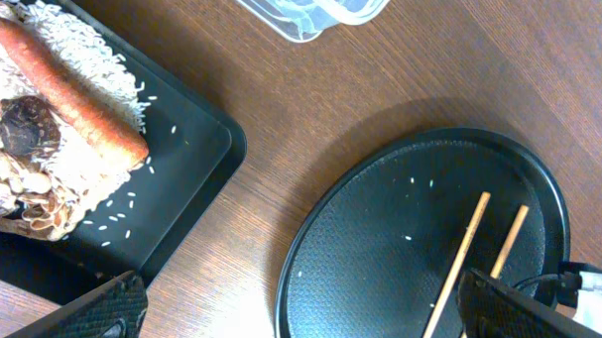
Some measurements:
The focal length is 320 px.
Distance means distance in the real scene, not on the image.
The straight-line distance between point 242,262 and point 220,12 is 222 millimeters.
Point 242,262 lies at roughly 309 millimeters from the camera.
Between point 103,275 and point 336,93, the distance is 261 millimeters.
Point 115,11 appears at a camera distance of 244 millimeters.
